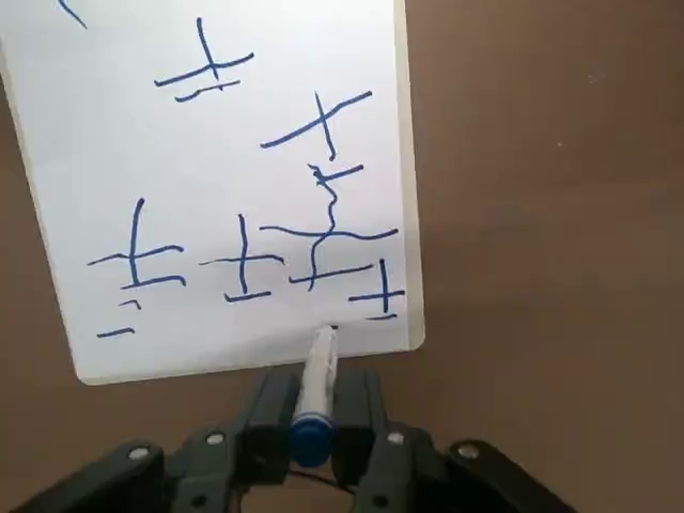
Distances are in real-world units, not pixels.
How far are the spot at (283, 172) and the spot at (615, 314) from each other? Tell me briefly.
Estimated: 23.6 centimeters.

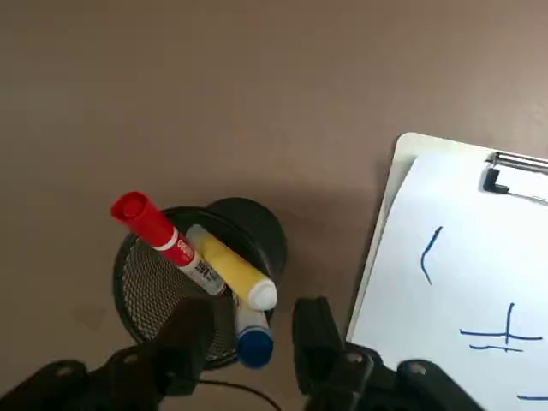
How far are the spot at (83, 328) and the spot at (309, 135) from each other? Tell me briefly.
Estimated: 26.2 centimeters.

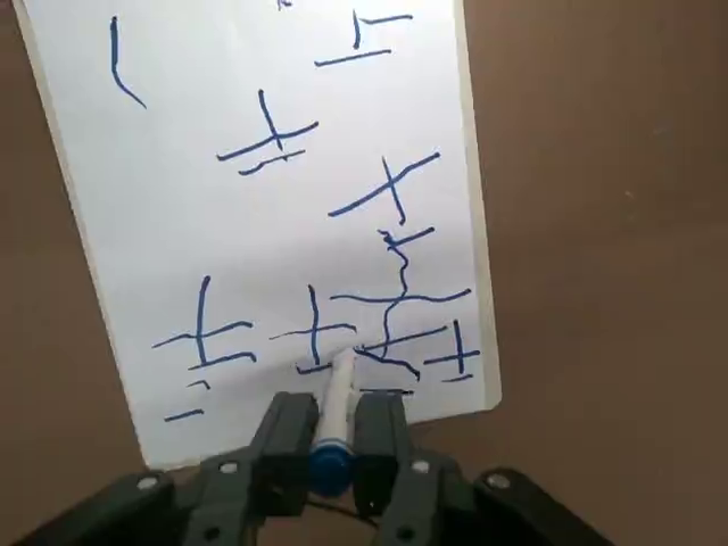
How far are the spot at (328, 42) and the spot at (29, 457) from each other? Tell me briefly.
Estimated: 29.4 centimeters.

